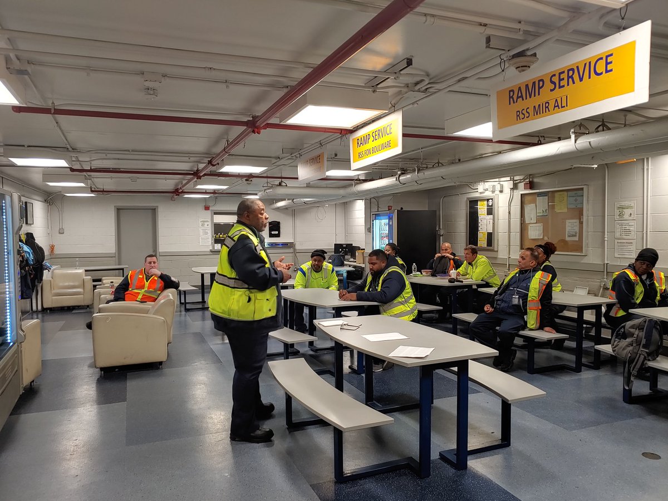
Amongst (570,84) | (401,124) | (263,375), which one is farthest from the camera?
(263,375)

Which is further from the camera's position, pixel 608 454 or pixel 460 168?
pixel 460 168

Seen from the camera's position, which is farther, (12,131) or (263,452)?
(12,131)

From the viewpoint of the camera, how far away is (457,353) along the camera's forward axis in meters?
2.79

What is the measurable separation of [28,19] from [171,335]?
4166mm

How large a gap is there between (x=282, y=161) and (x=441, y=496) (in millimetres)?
5664

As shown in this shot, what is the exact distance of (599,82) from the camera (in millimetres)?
2436

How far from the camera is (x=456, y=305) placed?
685 cm

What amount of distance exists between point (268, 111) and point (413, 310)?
2564mm

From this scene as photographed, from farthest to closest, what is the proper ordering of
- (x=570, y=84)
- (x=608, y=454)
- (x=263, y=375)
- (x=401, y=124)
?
(x=263, y=375) > (x=401, y=124) > (x=608, y=454) > (x=570, y=84)

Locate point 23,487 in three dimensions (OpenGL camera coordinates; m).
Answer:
(-1.84, -1.41, -2.71)

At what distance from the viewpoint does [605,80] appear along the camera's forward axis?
2.41 m

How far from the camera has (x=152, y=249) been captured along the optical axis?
508 inches

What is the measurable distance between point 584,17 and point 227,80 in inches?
101

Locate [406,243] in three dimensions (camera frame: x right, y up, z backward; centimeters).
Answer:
(152, 15, -955)

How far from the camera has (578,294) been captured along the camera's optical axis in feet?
19.6

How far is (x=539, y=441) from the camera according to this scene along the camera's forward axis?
3.24 meters

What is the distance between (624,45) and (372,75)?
5.90ft

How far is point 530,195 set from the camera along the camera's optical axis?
757 cm

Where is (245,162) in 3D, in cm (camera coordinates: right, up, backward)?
(-125, 125, -646)

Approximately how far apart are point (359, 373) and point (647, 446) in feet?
8.21

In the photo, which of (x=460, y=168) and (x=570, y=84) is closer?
(x=570, y=84)

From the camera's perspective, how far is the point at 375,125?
4344 mm
